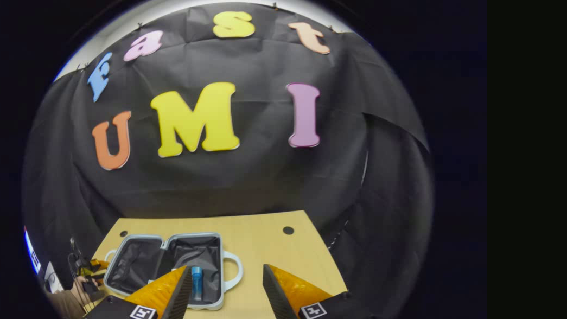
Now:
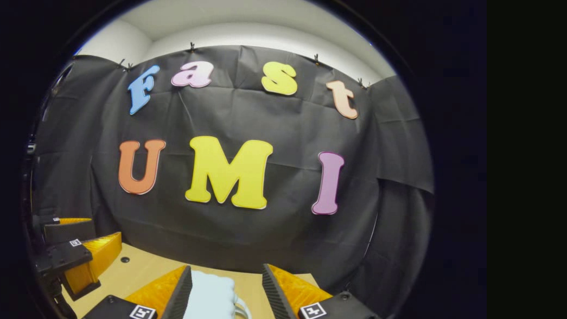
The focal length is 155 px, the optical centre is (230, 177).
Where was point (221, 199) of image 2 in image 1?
[192, 148]
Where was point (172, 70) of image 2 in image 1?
[124, 50]
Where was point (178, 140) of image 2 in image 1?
[141, 106]
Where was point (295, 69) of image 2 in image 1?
[250, 14]
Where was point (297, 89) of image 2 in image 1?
[254, 30]
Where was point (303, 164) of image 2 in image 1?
[272, 98]
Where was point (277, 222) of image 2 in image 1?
[255, 159]
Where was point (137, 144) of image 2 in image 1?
[106, 124]
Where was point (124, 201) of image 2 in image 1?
[109, 179]
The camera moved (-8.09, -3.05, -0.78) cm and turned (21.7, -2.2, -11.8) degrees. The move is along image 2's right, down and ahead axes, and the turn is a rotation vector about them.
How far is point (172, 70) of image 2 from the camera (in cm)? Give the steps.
In image 1: (124, 50)
Lens distortion: too large to triangulate
Depth: about 71.8 cm
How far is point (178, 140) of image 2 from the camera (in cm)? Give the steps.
In image 1: (141, 106)
Lens distortion: too large to triangulate
Depth: about 69.0 cm
